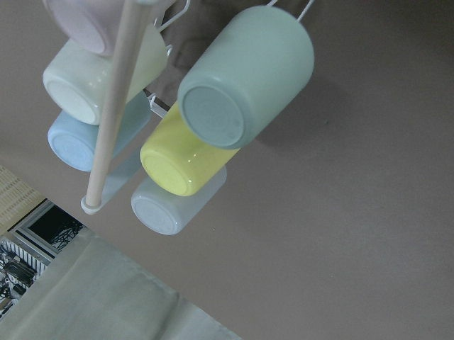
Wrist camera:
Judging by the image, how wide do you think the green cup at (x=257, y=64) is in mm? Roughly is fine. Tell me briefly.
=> Just about 62 millimetres.
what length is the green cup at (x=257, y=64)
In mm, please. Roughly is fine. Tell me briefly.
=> Somewhere around 103 millimetres.
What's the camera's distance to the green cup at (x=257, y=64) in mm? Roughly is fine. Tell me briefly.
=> I'd estimate 198 millimetres.
